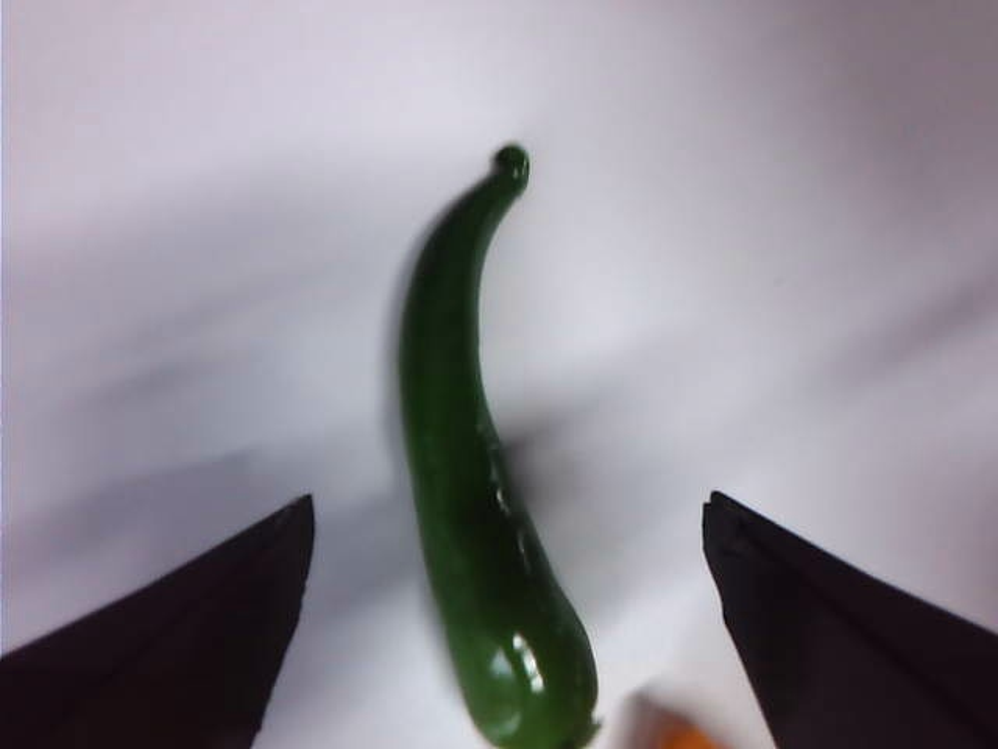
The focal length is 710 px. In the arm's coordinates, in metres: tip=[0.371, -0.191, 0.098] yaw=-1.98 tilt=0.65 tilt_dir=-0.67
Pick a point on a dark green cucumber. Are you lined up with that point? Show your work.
Dark green cucumber: at (470, 486)
Going straight down, the gripper lands at: (476, 531)
Error right in the picture: about -0.002 m
Error up in the picture: about 0.011 m
Picture right, in the arm's axes = (cos(yaw), sin(yaw)) = (cos(-1.98), sin(-1.98)) = (-0.398, -0.917)
Picture up, in the arm's axes = (-sin(yaw), cos(yaw)) = (0.917, -0.398)
Move = error right * picture right + error up * picture up = -0.002 * (-0.398, -0.917) + 0.011 * (0.917, -0.398) = (0.011, -0.003) m
New position = tip + move = (0.371, -0.191) + (0.011, -0.003) = (0.382, -0.194) m
Distance to move = sqrt(0.011^2 + (-0.003)^2) = 0.011 m
Lined up (within 0.02 m)? 0.011 < 0.02, so yes
